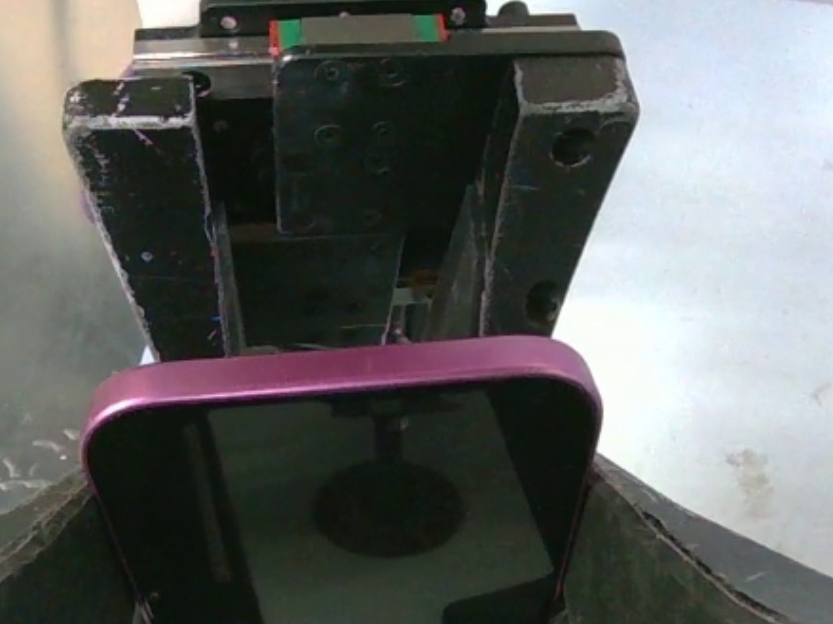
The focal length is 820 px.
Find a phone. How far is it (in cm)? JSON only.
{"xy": [342, 488], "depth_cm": 11.4}
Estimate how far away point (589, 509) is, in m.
0.12
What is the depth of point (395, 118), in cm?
13.5
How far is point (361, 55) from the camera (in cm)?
12.5
